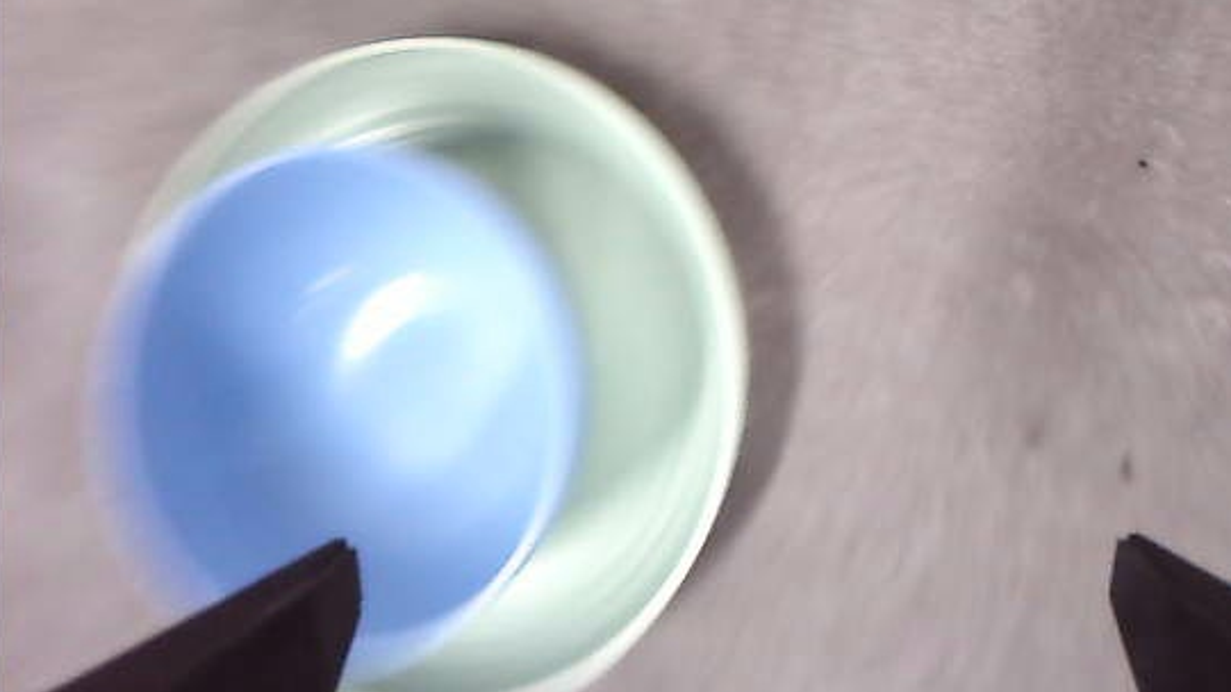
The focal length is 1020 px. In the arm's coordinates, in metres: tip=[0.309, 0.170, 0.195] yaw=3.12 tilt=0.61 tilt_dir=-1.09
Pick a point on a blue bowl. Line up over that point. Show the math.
Blue bowl: pixel (344, 351)
Spot straight below the gripper: (925, 524)
Offset right in the picture ≈ -0.170 m
Offset up in the picture ≈ 0.048 m
Picture right, in the arm's axes = (cos(yaw), sin(yaw)) = (cos(3.12), sin(3.12)) = (-1.000, 0.022)
Picture up, in the arm's axes = (-sin(yaw), cos(yaw)) = (-0.022, -1.000)
Move = offset right * picture right + offset up * picture up = -0.170 * (-1.000, 0.022) + 0.048 * (-0.022, -1.000) = (0.169, -0.052) m
Goal = tip + move = (0.309, 0.170) + (0.169, -0.052) = (0.478, 0.118) m
Length of the move = sqrt(0.169^2 + (-0.052)^2) = 0.177 m
Lined up before the move (within 0.02 m)? 0.177 >= 0.02, so no
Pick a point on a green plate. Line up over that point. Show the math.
Green plate: pixel (597, 180)
Spot straight below the gripper: (925, 524)
Offset right in the picture ≈ -0.089 m
Offset up in the picture ≈ 0.096 m
Picture right, in the arm's axes = (cos(yaw), sin(yaw)) = (cos(3.12), sin(3.12)) = (-1.000, 0.022)
Picture up, in the arm's axes = (-sin(yaw), cos(yaw)) = (-0.022, -1.000)
Move = offset right * picture right + offset up * picture up = -0.089 * (-1.000, 0.022) + 0.096 * (-0.022, -1.000) = (0.087, -0.098) m
Goal = tip + move = (0.309, 0.170) + (0.087, -0.098) = (0.396, 0.072) m
Length of the move = sqrt(0.087^2 + (-0.098)^2) = 0.131 m
Lined up before the move (within 0.02 m)? 0.131 >= 0.02, so no
